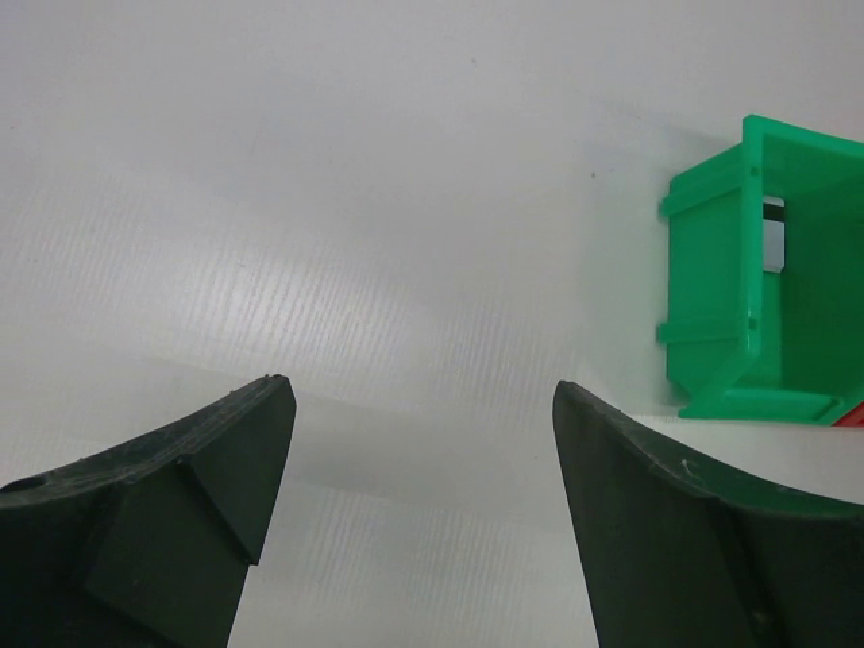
- Which side would I find the green bin at (751,324) on relative to my fingers, left or right?
- Right.
- Camera-to-green bin at (751,324) range (inches)?
- 11.6 inches.
